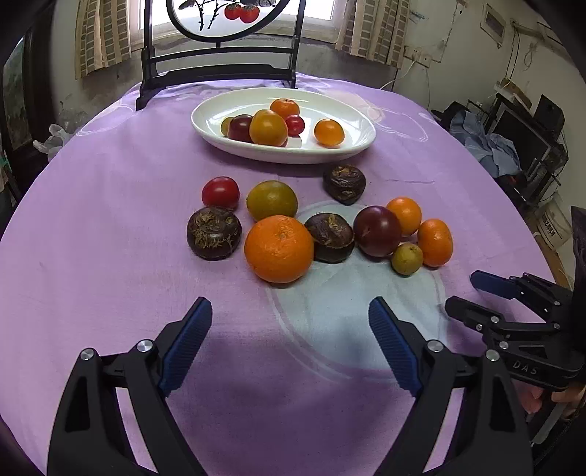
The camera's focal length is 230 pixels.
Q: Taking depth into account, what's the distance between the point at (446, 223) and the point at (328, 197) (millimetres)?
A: Approximately 155 millimetres
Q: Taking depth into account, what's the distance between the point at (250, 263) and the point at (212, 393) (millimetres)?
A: Approximately 86 millimetres
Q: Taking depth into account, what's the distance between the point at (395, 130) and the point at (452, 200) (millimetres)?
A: Approximately 191 millimetres
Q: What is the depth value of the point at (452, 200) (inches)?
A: Approximately 10.2 inches
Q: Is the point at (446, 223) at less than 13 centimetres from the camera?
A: No
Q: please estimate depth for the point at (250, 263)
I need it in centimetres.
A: Approximately 14.0 centimetres
